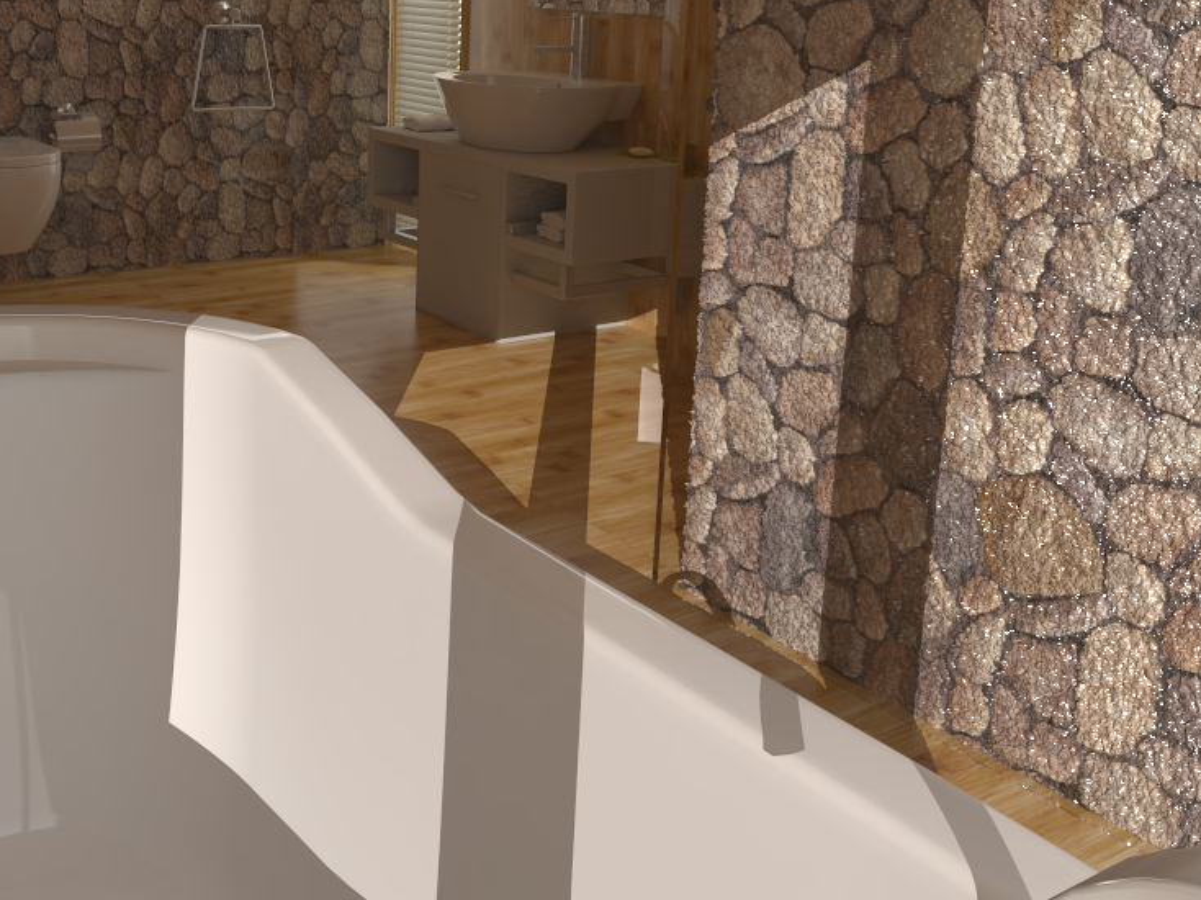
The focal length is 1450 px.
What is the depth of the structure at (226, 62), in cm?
523.6
